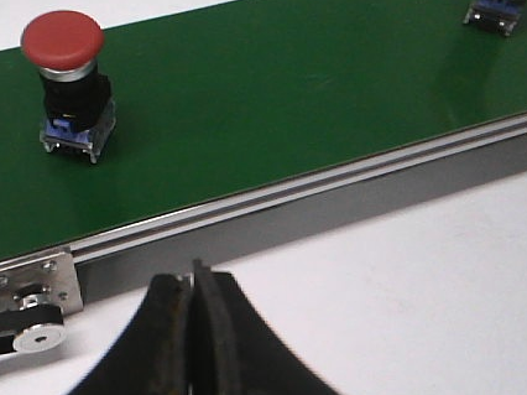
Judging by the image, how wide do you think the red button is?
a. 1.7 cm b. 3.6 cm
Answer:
b.
